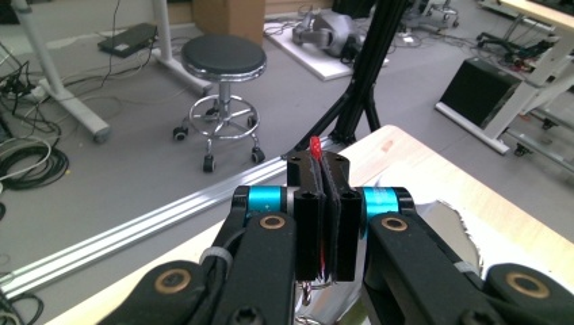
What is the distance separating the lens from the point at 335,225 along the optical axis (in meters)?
0.081

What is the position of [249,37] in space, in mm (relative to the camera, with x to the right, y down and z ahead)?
(-258, -865, 2023)

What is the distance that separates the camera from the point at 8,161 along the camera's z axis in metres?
1.097

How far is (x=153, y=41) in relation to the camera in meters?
1.874

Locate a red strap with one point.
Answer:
(314, 144)

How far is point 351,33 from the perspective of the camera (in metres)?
2.014

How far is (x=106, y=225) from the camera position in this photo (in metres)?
1.016

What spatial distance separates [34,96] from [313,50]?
165.9 cm

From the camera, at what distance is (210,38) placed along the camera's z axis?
1122mm

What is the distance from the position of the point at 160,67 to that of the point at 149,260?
1.219 meters

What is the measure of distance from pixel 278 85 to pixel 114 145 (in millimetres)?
968

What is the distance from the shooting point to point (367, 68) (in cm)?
123.2

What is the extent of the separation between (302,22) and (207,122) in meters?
1.316

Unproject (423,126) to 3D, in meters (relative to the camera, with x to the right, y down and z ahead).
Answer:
(0.830, -0.220, 1.790)

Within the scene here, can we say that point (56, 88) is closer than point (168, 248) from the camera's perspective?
No

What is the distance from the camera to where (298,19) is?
101.99 inches

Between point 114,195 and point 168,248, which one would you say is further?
point 114,195

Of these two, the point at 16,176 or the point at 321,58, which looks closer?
the point at 16,176
